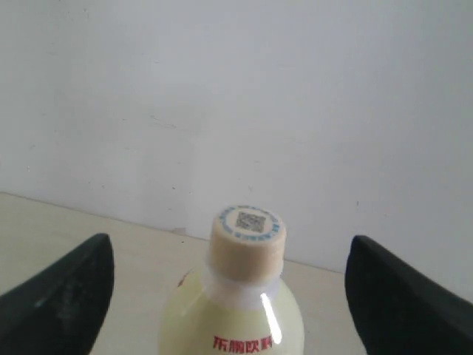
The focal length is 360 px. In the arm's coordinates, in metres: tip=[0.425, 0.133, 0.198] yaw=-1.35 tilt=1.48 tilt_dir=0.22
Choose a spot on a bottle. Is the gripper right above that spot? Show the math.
Bottle: pixel (236, 319)
Spot straight below the gripper: (223, 333)
Error right in the picture ~ 0.005 m
Error up in the picture ~ 0.004 m
Picture right, in the arm's axes = (cos(yaw), sin(yaw)) = (cos(-1.35), sin(-1.35)) = (0.219, -0.976)
Picture up, in the arm's axes = (-sin(yaw), cos(yaw)) = (0.976, 0.219)
Move = error right * picture right + error up * picture up = 0.005 * (0.219, -0.976) + 0.004 * (0.976, 0.219) = (0.005, -0.004) m
Target = tip + move = (0.425, 0.133) + (0.005, -0.004) = (0.430, 0.129) m
Distance to move = sqrt(0.005**2 + (-0.004)**2) = 0.006 m
Lined up (within 0.02 m)? 0.006 < 0.02, so yes
